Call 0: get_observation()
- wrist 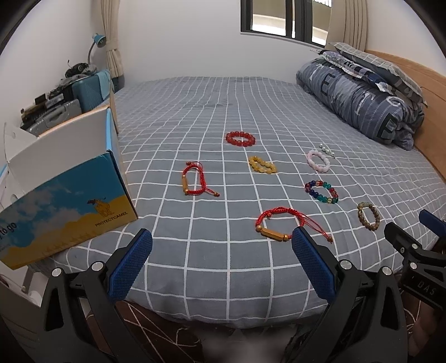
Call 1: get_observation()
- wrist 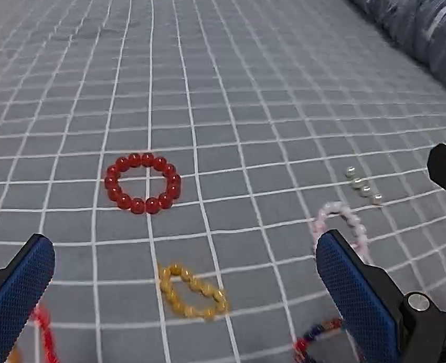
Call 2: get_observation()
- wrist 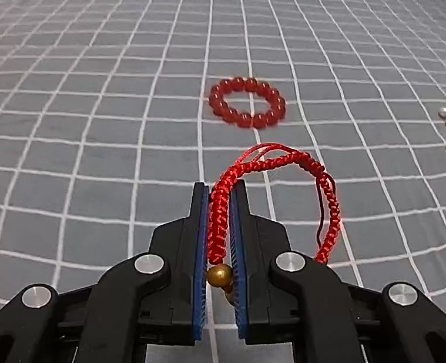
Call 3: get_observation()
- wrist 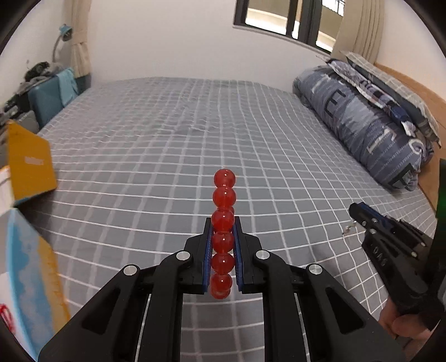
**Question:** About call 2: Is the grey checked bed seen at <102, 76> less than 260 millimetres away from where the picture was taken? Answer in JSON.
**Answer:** {"value": false}

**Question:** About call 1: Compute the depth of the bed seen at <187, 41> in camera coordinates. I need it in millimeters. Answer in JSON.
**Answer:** {"value_mm": 528}

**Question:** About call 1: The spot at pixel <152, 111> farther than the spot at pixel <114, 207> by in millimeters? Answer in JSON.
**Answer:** {"value_mm": 101}

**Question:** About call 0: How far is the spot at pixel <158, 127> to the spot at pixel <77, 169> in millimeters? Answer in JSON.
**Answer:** {"value_mm": 391}

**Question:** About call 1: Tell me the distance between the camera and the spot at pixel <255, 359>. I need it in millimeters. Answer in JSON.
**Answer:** {"value_mm": 216}

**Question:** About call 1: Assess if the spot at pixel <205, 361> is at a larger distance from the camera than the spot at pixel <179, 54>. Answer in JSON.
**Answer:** {"value": false}

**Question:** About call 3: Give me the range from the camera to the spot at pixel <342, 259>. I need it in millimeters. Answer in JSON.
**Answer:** {"value_mm": 237}

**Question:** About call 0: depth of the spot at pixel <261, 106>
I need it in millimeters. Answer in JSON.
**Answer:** {"value_mm": 733}

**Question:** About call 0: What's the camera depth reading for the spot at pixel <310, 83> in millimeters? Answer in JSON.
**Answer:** {"value_mm": 905}

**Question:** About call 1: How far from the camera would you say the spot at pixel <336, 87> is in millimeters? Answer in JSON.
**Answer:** {"value_mm": 478}

